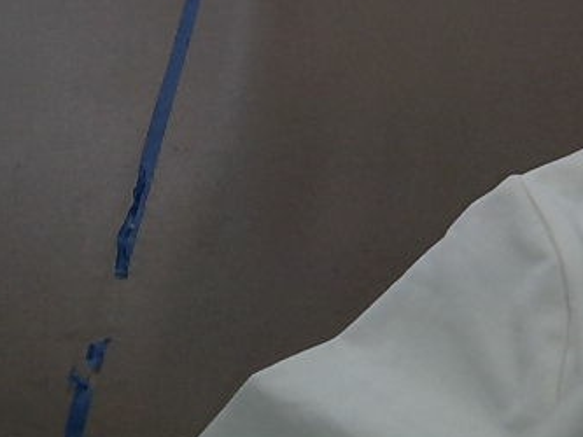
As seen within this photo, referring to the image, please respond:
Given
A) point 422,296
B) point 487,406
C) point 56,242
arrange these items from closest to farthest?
point 487,406
point 422,296
point 56,242

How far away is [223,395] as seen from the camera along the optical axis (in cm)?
32.3

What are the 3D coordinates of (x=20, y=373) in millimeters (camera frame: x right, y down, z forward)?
(-120, 69, 366)

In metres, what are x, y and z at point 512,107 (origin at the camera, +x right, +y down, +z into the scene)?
(0.090, -0.046, 0.328)

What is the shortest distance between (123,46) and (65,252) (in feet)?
0.386

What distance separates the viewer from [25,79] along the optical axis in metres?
0.449

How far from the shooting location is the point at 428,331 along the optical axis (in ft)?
0.987

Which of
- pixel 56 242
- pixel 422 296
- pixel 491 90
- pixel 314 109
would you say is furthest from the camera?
pixel 56 242

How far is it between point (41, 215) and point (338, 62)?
0.163 meters

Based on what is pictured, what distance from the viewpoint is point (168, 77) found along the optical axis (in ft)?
1.342

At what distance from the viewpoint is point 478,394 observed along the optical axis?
0.284 metres

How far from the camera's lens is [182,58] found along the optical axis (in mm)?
411

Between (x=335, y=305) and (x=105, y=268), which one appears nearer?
(x=335, y=305)

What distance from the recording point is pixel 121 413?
337 millimetres

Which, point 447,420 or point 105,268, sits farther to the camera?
point 105,268

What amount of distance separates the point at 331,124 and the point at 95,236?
0.403 ft

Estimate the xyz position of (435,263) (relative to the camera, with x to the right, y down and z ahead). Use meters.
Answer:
(0.056, 0.017, 0.311)

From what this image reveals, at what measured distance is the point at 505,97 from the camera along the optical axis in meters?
0.331

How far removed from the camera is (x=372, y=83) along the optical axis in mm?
360

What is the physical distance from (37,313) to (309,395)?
0.468ft

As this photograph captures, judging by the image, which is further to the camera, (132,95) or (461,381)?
(132,95)

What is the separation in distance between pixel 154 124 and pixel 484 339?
0.196 metres

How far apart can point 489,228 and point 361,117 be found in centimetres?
8.0
